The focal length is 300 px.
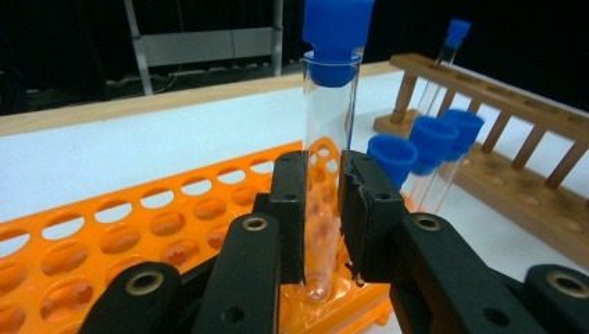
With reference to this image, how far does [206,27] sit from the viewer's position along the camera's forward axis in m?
1.899

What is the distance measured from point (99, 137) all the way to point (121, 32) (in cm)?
188.5

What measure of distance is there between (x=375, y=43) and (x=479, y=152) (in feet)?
4.343

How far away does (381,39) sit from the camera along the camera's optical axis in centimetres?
143.2

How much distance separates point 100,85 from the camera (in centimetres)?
140.7

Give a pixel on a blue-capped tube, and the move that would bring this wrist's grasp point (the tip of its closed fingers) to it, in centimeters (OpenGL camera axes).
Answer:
(327, 139), offset (-0.2, 1.4, 4.2)

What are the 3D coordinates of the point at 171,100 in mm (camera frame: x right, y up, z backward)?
(-174, 94, -426)

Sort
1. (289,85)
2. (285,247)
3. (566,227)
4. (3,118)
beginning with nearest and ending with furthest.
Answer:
(285,247), (566,227), (3,118), (289,85)

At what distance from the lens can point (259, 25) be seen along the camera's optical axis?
2.103 metres

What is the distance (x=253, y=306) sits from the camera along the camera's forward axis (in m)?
0.049

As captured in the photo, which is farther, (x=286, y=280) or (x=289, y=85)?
(x=289, y=85)

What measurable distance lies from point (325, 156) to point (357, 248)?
27mm

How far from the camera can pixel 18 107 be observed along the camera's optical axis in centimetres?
141.6

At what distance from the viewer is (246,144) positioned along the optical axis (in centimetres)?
31.2

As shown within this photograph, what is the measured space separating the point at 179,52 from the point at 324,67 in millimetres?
1723

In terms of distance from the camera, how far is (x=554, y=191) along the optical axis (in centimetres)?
25.8

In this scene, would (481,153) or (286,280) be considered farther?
(481,153)

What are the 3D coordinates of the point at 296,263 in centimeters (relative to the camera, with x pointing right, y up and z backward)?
(0.1, -2.6, -8.3)
